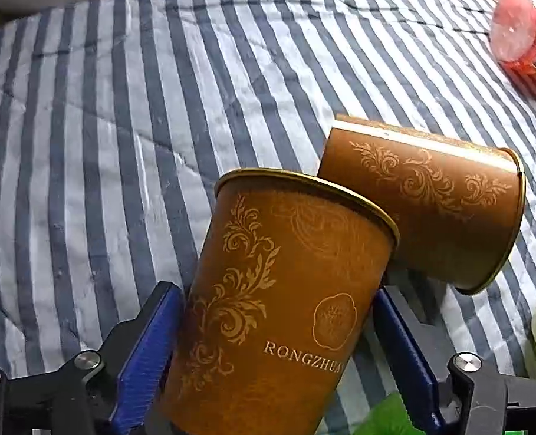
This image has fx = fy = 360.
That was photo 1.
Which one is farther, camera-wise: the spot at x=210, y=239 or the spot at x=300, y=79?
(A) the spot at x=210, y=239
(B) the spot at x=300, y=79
(B) the spot at x=300, y=79
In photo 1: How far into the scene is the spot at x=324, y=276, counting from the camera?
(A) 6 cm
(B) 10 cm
(B) 10 cm
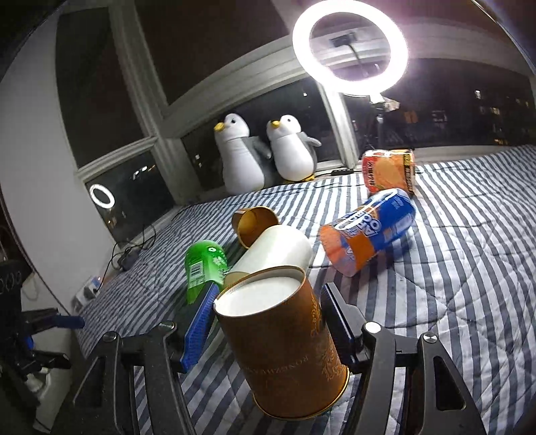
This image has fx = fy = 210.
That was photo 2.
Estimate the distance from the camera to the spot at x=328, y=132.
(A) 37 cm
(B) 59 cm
(B) 59 cm
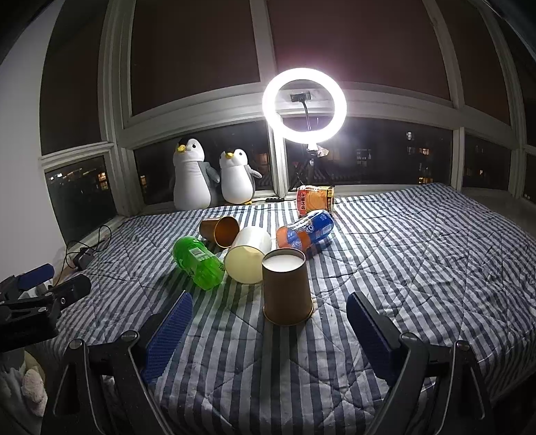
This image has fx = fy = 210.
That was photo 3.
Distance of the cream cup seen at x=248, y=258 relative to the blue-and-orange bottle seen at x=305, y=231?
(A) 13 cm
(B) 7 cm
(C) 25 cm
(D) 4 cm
(A) 13 cm
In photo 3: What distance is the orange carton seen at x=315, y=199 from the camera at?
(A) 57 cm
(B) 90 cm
(A) 57 cm
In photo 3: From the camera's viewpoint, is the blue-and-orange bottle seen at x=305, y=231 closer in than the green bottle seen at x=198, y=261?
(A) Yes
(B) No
(B) No
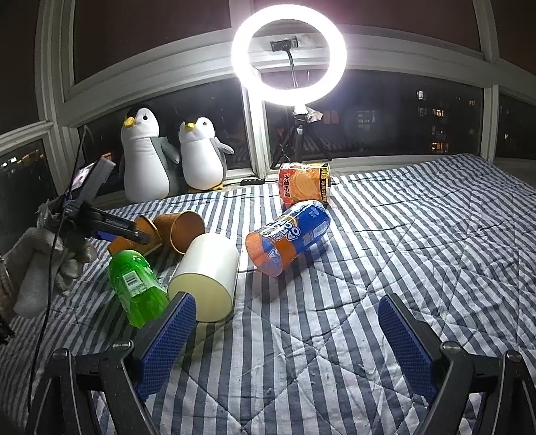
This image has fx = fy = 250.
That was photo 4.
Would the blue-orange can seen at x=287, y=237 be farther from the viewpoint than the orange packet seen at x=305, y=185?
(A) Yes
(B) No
(B) No
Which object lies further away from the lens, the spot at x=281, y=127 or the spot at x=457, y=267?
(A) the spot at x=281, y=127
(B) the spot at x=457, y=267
(A) the spot at x=281, y=127
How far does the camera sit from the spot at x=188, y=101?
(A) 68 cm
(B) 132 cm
(A) 68 cm
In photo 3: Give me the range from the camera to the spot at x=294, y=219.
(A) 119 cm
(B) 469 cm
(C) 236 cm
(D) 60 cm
(D) 60 cm
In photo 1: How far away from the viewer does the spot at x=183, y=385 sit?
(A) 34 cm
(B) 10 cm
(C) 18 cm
(B) 10 cm
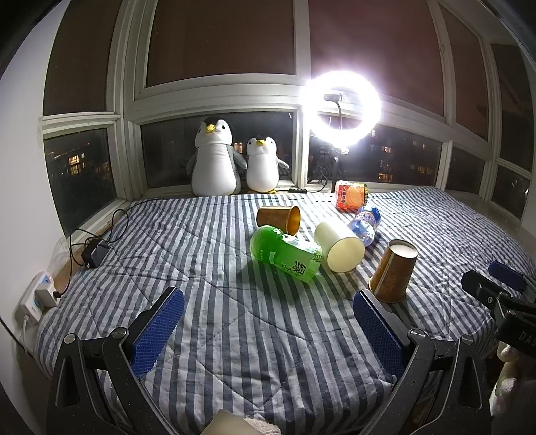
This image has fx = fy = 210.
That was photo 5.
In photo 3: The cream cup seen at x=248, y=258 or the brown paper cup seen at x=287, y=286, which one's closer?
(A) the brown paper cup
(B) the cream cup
(A) the brown paper cup
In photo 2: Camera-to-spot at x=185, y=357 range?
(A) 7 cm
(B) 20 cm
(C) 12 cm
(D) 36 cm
(A) 7 cm
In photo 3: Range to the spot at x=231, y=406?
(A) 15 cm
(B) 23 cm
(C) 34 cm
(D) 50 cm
(A) 15 cm
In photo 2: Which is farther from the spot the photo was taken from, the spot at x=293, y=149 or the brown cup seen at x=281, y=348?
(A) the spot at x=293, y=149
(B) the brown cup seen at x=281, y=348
(A) the spot at x=293, y=149
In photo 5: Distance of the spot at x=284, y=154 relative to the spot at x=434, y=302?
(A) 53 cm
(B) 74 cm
(B) 74 cm
